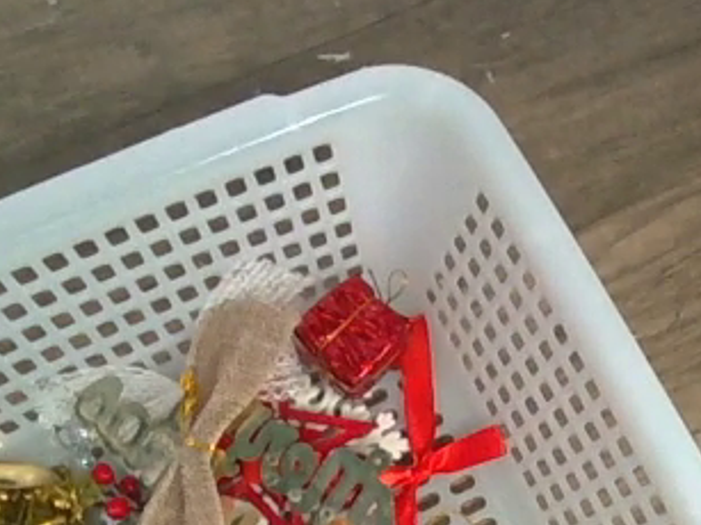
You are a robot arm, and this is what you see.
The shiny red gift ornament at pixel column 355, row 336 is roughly 3.6 centimeters across.
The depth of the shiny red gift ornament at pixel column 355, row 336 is 33.4 centimeters.
